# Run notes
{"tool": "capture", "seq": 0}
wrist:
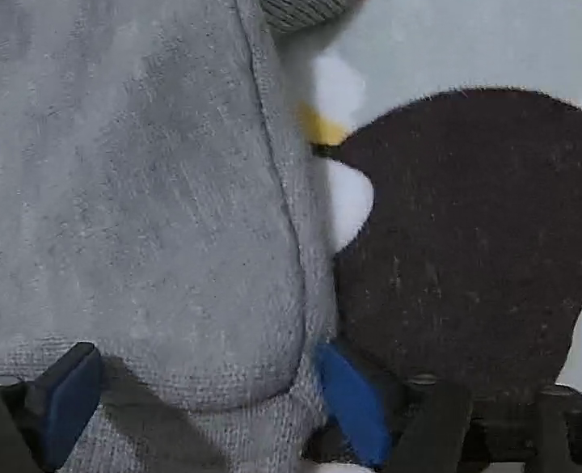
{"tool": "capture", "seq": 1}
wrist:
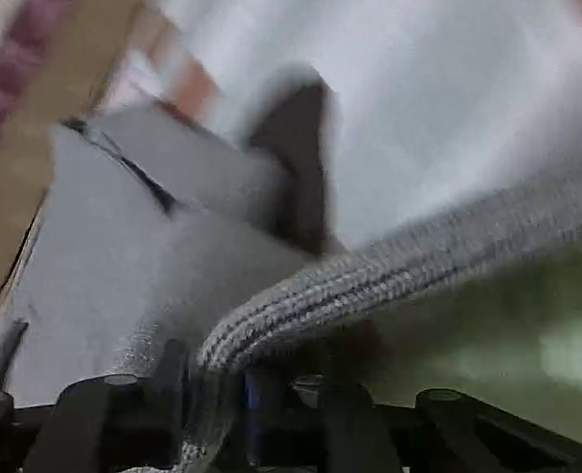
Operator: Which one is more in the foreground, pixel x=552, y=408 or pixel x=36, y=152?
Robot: Pixel x=552, y=408.
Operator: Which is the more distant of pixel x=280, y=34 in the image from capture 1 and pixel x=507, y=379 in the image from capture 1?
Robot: Pixel x=280, y=34 in the image from capture 1.
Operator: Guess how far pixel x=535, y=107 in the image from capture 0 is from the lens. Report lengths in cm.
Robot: 19.2 centimeters.
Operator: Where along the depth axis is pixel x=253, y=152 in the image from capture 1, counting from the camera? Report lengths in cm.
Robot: 28.9 centimeters.
